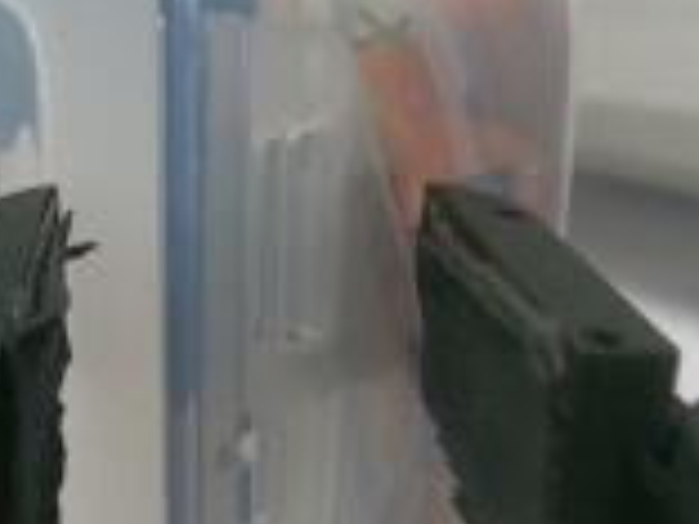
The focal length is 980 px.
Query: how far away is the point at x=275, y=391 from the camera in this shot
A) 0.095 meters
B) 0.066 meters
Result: A
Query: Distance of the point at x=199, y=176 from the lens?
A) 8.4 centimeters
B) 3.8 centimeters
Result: A
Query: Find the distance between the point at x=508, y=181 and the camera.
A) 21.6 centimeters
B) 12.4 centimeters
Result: B
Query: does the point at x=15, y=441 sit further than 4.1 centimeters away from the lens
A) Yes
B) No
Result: A
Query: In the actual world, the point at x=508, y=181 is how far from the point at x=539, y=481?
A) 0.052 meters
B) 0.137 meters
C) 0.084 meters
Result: A
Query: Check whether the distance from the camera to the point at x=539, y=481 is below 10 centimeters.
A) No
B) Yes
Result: B
